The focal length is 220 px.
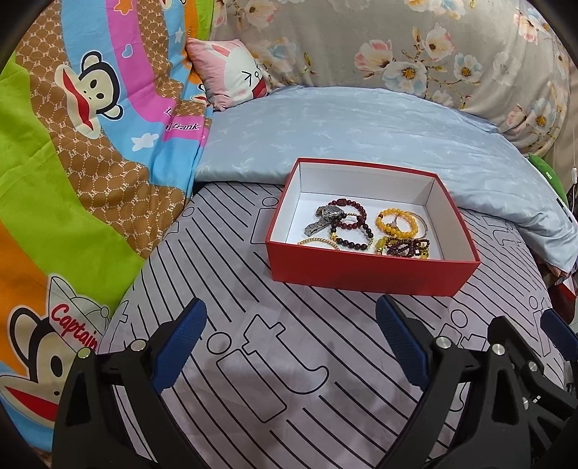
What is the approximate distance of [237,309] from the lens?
0.22 meters

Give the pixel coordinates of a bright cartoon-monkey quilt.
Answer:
(72, 144)

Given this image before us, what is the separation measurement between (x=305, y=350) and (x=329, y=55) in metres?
1.09

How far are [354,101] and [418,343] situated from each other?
0.90 metres

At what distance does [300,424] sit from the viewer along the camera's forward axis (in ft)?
0.45

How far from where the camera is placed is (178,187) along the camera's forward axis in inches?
14.41

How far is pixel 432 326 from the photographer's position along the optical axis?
18.9cm

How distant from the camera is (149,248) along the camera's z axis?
338 millimetres

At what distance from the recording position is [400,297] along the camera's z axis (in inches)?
8.66

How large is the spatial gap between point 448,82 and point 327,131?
835 mm

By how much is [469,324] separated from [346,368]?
6.20 inches

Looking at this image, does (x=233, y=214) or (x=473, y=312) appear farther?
(x=233, y=214)

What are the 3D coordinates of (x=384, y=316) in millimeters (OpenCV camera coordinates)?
(48, 41, 99)

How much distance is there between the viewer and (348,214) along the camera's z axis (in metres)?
0.31

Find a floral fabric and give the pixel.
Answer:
(415, 43)

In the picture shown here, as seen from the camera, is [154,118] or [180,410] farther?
[154,118]

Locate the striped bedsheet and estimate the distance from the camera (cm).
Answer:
(274,389), 16.3 cm

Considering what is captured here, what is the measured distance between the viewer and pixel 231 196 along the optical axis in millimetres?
372

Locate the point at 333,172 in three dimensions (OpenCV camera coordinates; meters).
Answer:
(0.069, -0.096, 0.331)

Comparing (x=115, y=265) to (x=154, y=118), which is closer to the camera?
(x=115, y=265)

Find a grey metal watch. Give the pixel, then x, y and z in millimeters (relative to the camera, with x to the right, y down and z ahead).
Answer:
(325,216), at (50, -25, 305)
